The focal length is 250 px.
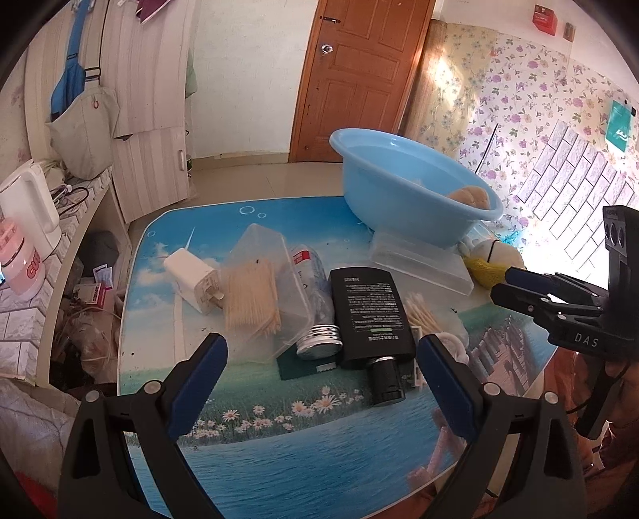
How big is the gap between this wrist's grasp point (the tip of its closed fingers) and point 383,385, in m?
0.064

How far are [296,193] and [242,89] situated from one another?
30.64 inches

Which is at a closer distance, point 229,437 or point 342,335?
point 229,437

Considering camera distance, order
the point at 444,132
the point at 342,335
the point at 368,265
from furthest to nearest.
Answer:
the point at 444,132 → the point at 368,265 → the point at 342,335

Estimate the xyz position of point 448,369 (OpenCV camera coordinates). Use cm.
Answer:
(4.8, 3.8, 7.8)

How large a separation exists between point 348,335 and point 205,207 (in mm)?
250

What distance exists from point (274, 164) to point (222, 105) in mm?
588

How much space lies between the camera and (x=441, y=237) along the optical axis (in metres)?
0.262

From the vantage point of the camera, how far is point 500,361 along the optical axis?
196 millimetres

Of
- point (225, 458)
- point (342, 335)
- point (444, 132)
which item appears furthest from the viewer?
point (444, 132)

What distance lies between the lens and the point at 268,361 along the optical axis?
0.167 metres

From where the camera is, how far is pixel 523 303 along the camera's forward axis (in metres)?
0.137

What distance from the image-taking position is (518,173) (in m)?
1.022

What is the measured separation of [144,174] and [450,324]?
1101mm

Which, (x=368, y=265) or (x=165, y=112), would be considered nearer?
(x=368, y=265)

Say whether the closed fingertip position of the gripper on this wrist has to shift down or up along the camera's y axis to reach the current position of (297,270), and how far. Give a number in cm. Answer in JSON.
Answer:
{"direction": "up", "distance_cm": 3.3}

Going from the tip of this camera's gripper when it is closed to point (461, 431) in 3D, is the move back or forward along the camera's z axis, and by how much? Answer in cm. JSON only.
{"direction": "back", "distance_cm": 7.3}

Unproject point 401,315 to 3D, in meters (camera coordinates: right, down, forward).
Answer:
(0.067, 0.041, 0.195)

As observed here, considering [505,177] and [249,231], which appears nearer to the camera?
[249,231]

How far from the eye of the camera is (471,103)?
45.34 inches

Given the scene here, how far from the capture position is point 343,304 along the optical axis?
0.628 feet

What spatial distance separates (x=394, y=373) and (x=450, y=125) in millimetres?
1868

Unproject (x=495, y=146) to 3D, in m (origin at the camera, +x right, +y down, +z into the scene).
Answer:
(1.093, -0.757, 1.112)

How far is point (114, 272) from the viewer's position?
704 mm

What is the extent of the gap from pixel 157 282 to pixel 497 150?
5.658 feet

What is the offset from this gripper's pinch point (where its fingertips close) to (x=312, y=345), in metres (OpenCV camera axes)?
(-0.005, 0.016, 0.022)

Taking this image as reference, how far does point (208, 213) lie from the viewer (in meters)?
0.285
